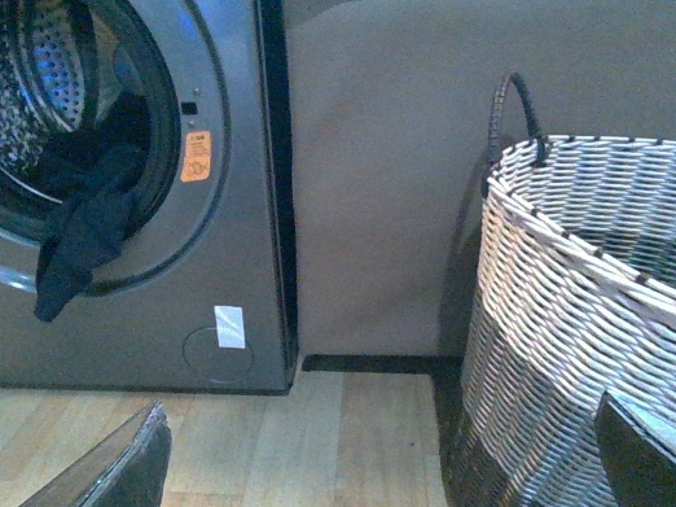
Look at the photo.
- With respect to the gripper, is the woven grey-and-black wicker basket seen at <613, 352> located on the left or on the right?
- Right.
- Report the depth value at the woven grey-and-black wicker basket seen at <613, 352>. I need it in inches.
- 15.3 inches.
